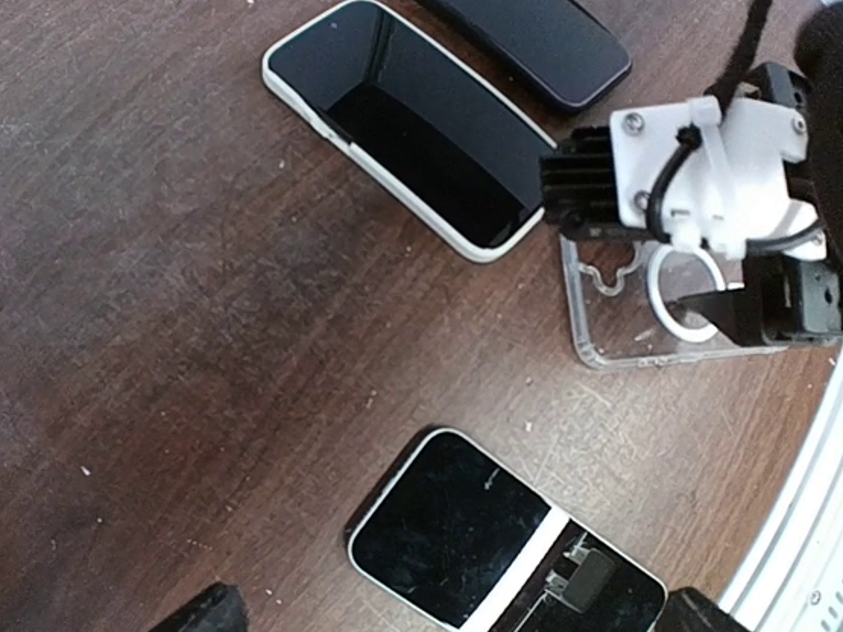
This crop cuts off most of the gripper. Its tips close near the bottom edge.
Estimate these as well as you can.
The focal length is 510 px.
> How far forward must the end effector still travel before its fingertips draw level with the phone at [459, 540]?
Roughly 9.1 centimeters ahead of the tips.
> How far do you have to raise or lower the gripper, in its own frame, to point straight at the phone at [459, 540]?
It's 6.5 centimeters down.
